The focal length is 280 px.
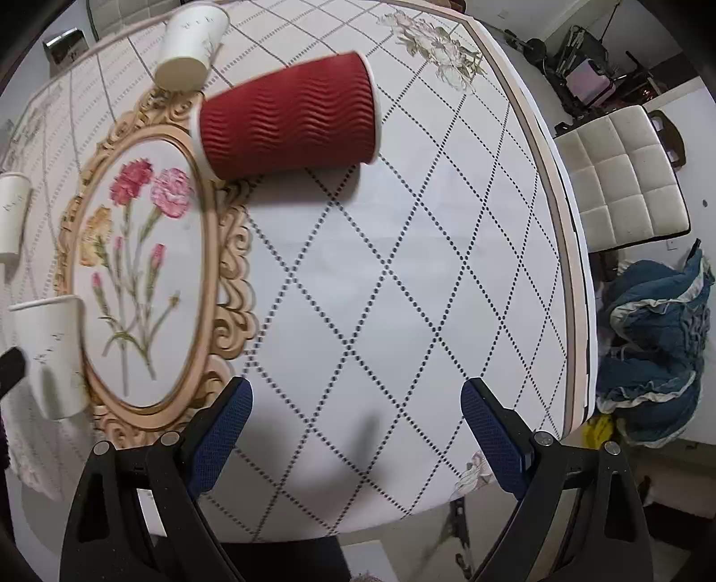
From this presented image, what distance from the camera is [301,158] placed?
0.491ft

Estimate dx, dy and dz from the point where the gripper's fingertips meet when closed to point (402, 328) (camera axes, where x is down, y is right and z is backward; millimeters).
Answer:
(-19, 33, -70)

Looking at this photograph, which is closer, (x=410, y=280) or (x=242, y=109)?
(x=242, y=109)

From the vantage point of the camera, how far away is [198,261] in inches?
6.75

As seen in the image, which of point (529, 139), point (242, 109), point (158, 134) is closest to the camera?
point (242, 109)

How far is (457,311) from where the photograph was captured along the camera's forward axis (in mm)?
209

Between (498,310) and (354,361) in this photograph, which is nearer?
(354,361)

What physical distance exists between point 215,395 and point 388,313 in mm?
138

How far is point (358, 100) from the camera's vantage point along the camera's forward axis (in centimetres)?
12.0

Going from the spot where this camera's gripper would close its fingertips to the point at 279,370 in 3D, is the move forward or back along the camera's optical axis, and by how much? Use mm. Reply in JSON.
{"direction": "forward", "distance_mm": 51}

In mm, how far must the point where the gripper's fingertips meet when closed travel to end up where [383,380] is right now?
70

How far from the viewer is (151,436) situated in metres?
0.156

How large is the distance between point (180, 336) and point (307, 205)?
0.132m

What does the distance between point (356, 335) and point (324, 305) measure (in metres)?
0.031

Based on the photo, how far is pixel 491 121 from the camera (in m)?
0.233

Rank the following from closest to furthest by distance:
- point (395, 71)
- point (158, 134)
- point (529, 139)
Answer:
point (158, 134) < point (395, 71) < point (529, 139)

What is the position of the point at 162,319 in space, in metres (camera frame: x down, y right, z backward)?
(0.011, -0.140, -0.164)

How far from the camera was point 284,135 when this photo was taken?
0.131 m

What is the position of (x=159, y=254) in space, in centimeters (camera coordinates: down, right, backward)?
(-3.7, -14.5, -16.5)

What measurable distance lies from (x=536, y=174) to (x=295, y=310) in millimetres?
299

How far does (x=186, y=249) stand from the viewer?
0.170 metres

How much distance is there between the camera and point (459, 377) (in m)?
0.207

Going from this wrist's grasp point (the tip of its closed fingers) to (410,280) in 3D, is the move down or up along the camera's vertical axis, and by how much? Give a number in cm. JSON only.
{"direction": "up", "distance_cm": 5.4}

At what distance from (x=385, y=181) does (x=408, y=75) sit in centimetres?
15.0

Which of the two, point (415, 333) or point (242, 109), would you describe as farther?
point (415, 333)

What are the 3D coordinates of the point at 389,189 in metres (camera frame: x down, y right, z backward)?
(-0.090, 0.026, -0.202)

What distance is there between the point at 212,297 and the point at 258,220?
6.3cm
